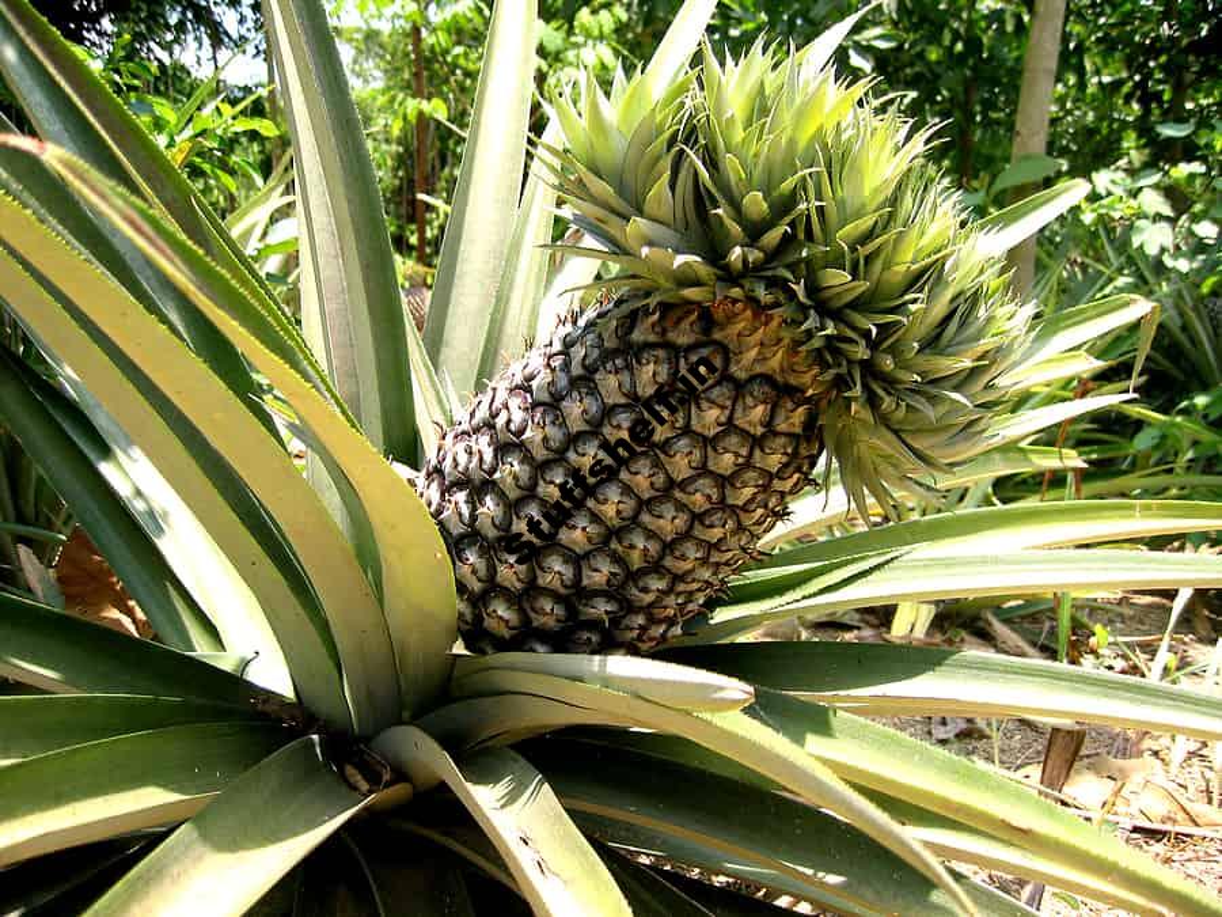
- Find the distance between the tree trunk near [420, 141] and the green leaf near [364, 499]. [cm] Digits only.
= 200.1
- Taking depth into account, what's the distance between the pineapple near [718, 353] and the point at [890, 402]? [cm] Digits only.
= 7.7
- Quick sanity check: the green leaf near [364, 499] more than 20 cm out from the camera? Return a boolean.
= True
